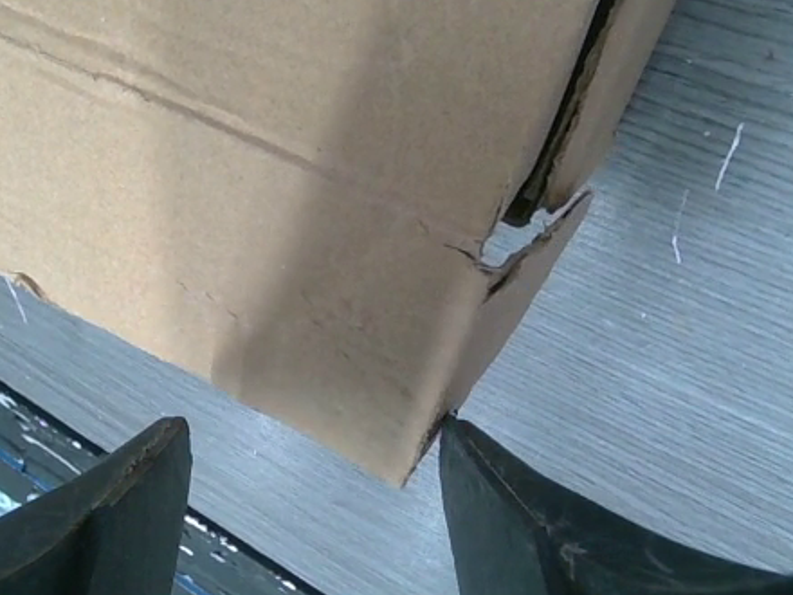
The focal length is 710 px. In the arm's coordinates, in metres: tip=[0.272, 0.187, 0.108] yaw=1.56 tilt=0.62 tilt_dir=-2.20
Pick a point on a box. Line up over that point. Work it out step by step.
Box: pixel (246, 130)
Spot straight below the gripper: (469, 261)
Offset right in the picture: about -0.009 m
Offset up in the picture: about 0.061 m
Picture right, in the arm's axes = (cos(yaw), sin(yaw)) = (cos(1.56), sin(1.56)) = (0.011, 1.000)
Picture up, in the arm's axes = (-sin(yaw), cos(yaw)) = (-1.000, 0.011)
Move = offset right * picture right + offset up * picture up = -0.009 * (0.011, 1.000) + 0.061 * (-1.000, 0.011) = (-0.061, -0.008) m
Target = tip + move = (0.272, 0.187) + (-0.061, -0.008) = (0.211, 0.179) m
Length of the move = sqrt((-0.061)^2 + (-0.008)^2) = 0.062 m
Already lined up (within 0.02 m)? 0.062 >= 0.02, so no
